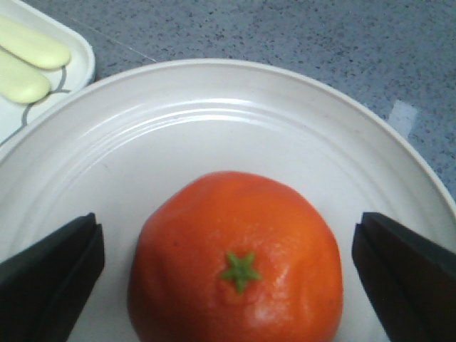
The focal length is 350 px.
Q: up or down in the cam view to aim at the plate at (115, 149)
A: Up
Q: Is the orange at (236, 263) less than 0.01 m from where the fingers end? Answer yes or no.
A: No
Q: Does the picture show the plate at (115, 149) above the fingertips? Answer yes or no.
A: Yes
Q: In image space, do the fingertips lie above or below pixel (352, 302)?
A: Above
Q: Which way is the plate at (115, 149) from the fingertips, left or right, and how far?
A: Left 0.052 m
